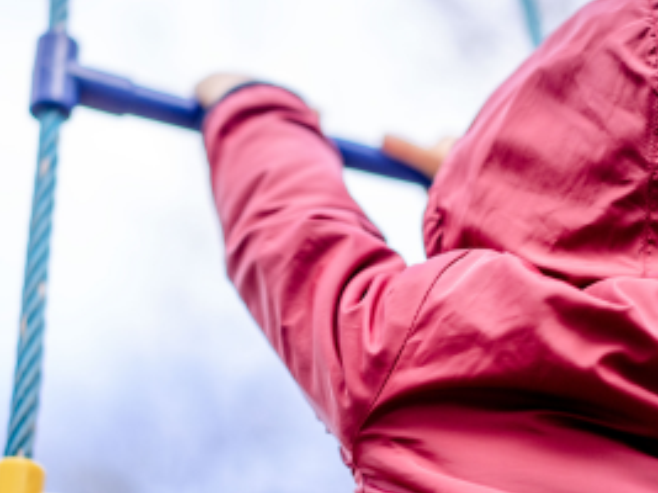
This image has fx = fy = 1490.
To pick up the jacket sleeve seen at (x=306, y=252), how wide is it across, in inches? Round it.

3 in

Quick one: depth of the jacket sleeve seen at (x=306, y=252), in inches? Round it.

34 in

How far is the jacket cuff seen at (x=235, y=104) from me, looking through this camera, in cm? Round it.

103 cm

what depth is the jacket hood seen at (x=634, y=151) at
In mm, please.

775 mm

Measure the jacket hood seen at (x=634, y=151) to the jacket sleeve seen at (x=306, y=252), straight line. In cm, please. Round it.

20 cm

